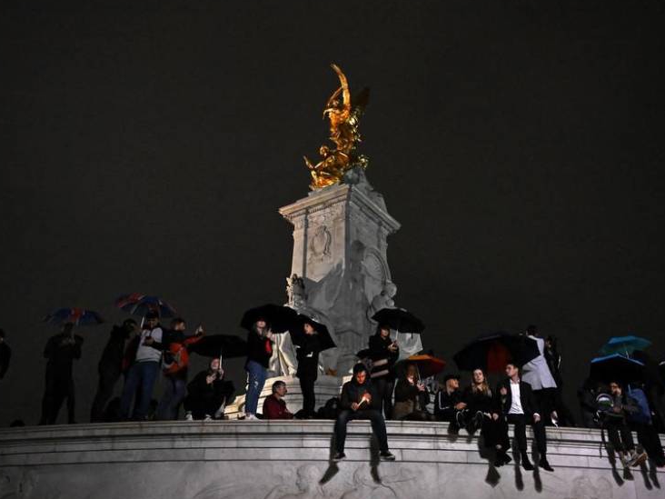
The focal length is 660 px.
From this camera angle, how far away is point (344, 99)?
86.3ft

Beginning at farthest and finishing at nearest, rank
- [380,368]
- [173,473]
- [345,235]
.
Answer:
[345,235] > [380,368] > [173,473]

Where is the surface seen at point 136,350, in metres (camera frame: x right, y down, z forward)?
(-3.07, 1.58, 10.39)

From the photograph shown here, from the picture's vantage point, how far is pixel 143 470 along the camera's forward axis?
8575mm

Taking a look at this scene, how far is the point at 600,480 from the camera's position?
351 inches

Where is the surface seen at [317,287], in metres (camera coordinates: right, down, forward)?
(-0.48, 1.23, 21.22)

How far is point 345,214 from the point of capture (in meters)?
22.3

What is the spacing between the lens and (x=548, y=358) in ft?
37.2

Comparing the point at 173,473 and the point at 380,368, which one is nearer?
the point at 173,473

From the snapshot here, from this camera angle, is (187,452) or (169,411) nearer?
(187,452)

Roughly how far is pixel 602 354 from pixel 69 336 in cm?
964

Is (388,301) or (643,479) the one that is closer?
(643,479)

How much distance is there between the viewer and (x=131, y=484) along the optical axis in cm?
851

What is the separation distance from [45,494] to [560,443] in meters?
6.87

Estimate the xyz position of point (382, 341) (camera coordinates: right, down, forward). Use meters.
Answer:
(0.80, 1.45, 10.40)

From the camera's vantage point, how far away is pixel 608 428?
9.07 metres

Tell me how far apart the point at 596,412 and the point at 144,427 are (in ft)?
21.3

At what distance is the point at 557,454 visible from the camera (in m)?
8.96

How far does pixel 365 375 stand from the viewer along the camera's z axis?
30.1ft

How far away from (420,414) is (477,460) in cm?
121

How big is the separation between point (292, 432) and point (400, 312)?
15.6 feet

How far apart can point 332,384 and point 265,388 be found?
6.06 feet

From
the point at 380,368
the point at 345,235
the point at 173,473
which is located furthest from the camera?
the point at 345,235
